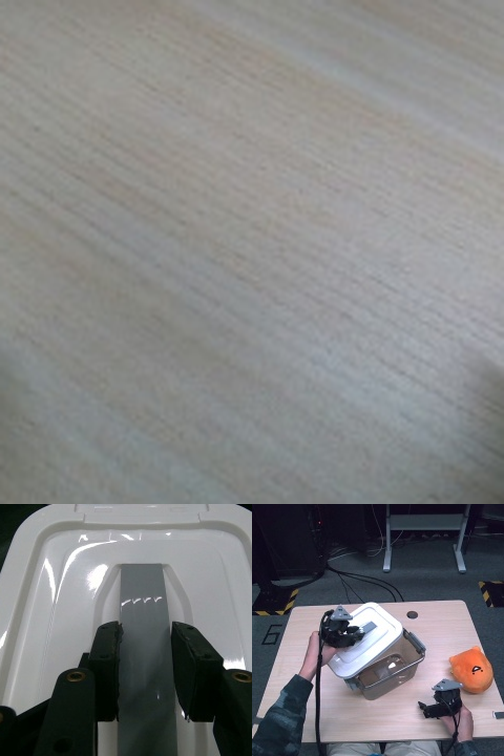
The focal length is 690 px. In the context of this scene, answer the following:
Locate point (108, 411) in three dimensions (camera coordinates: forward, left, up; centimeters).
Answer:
(9.8, 2.1, -2.3)

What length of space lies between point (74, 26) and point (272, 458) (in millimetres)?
90

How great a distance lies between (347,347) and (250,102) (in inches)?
1.95

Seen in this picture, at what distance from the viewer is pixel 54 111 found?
0.402 ft

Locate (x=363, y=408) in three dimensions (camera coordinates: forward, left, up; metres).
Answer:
(0.103, -0.016, -0.023)

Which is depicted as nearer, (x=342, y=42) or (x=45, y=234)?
(x=45, y=234)

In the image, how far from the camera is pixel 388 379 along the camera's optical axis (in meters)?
0.105

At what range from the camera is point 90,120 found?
122 mm

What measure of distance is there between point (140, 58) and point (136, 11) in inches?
0.50

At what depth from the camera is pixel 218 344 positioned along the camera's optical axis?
10.5 cm

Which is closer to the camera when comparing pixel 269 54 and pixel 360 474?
pixel 360 474

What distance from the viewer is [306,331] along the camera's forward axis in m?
0.107

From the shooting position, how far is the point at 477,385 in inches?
4.18

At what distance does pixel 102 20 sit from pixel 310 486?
9.5cm

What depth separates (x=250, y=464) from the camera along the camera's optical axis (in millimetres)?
97

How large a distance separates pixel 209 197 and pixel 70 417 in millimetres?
43

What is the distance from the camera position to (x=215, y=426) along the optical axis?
0.325 feet

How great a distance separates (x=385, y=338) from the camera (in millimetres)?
108

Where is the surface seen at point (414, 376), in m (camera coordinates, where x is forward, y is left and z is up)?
(0.106, -0.024, -0.019)

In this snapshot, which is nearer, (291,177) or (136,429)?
(136,429)

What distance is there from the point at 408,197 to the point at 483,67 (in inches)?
1.38
